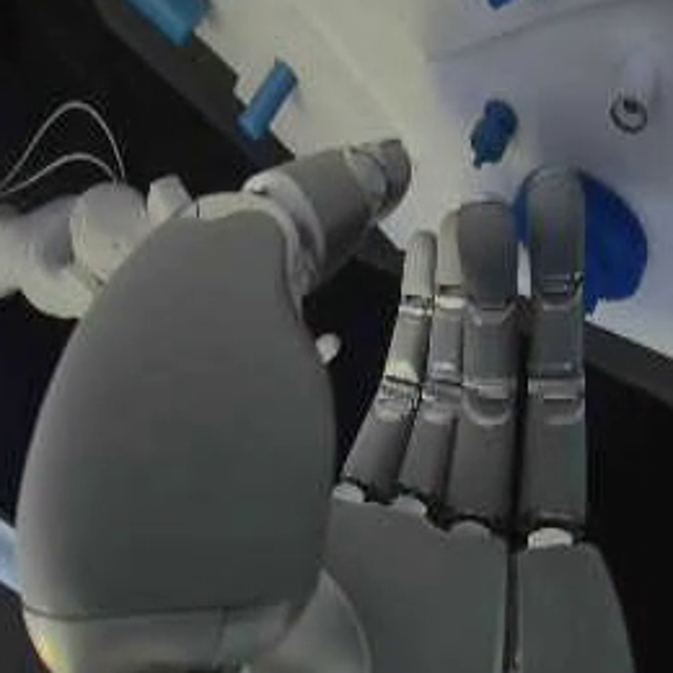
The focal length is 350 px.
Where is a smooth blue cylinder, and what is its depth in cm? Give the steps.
Location: (270, 94)
Edges: (247, 132), (288, 69)
Span in the image = √((288 - 247)² + (132 - 69)²) = 75 px
Physical span ≈ 3.6 cm
Distance = focal length × physical span / span in the image = 350 × 3.6 / 75 = 16.8 cm
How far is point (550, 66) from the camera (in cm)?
8.2
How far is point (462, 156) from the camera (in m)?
0.152
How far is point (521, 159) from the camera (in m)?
0.123
